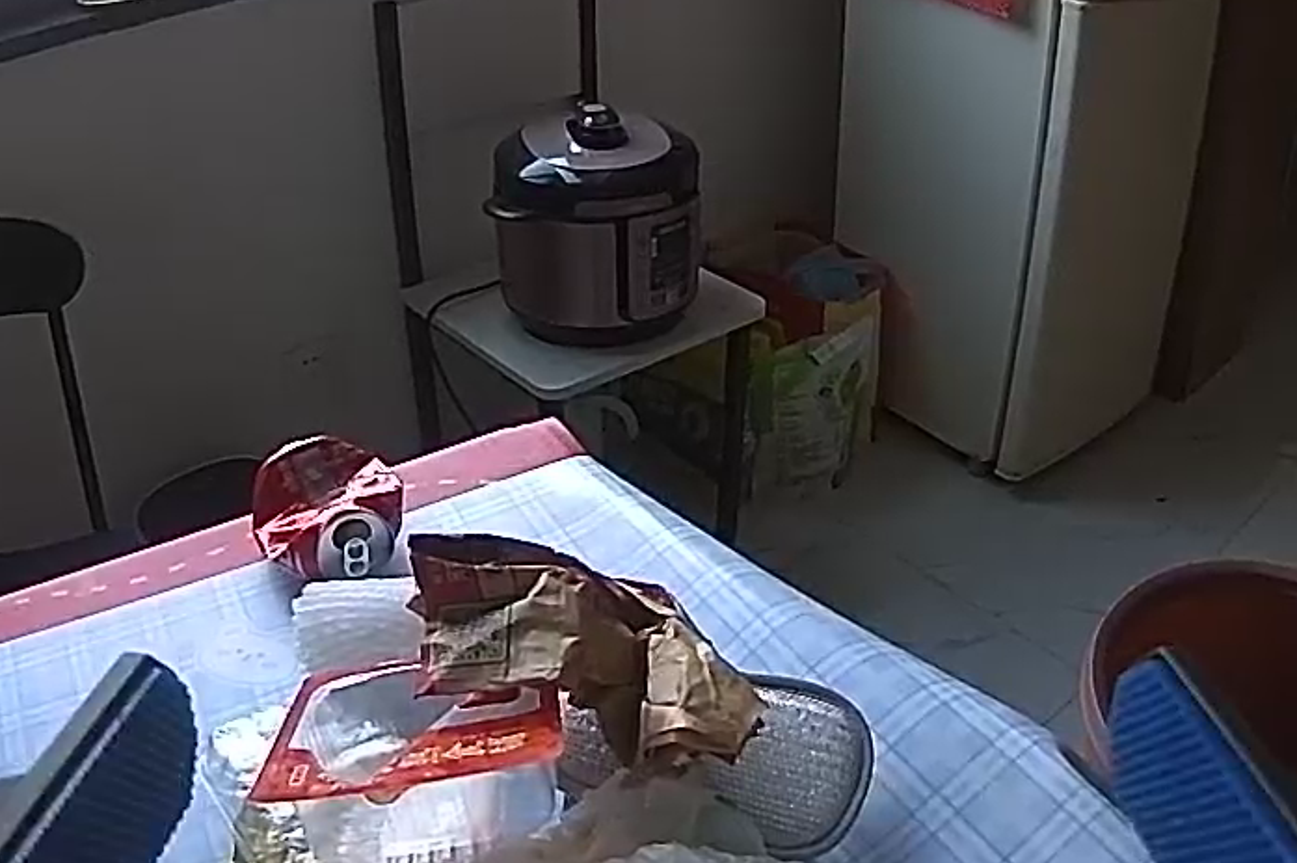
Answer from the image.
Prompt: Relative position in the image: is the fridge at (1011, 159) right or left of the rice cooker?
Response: right

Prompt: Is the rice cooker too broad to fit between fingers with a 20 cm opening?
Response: yes

